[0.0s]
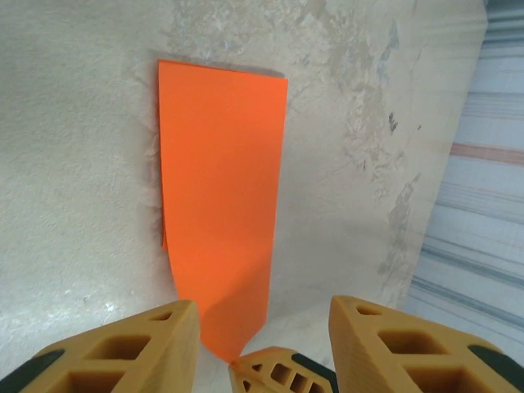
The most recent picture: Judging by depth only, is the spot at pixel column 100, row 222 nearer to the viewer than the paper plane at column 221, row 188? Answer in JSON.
{"answer": true}
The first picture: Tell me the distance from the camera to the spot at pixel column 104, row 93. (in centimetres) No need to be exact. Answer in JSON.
{"answer_cm": 14}
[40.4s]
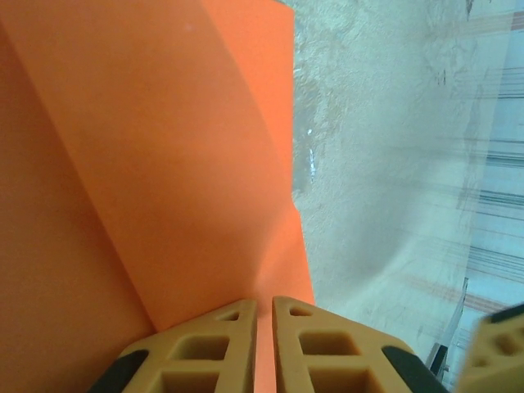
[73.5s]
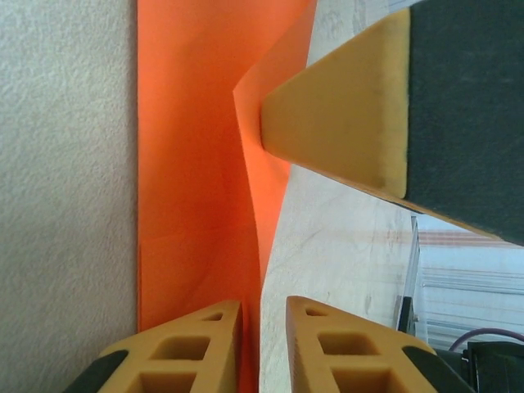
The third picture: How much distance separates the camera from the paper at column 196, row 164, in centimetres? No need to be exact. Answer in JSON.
{"answer_cm": 10}
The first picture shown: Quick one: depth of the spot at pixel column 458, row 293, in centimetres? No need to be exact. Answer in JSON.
{"answer_cm": 63}
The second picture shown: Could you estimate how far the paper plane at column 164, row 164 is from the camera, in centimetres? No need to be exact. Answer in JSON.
{"answer_cm": 7}
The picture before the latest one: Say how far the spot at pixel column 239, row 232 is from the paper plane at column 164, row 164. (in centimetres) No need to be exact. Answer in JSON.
{"answer_cm": 3}
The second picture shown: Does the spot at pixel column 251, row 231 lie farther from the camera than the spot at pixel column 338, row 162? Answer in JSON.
{"answer": false}
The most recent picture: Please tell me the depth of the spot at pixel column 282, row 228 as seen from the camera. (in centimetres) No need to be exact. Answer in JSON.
{"answer_cm": 15}
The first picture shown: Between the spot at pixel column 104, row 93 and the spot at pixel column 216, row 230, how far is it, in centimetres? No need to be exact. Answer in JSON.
{"answer_cm": 10}
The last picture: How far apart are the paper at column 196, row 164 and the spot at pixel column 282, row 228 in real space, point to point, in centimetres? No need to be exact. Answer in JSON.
{"answer_cm": 6}
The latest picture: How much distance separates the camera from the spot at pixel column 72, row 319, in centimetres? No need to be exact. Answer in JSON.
{"answer_cm": 7}
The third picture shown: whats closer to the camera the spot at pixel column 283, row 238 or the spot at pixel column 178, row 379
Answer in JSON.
{"answer": "spot at pixel column 178, row 379"}
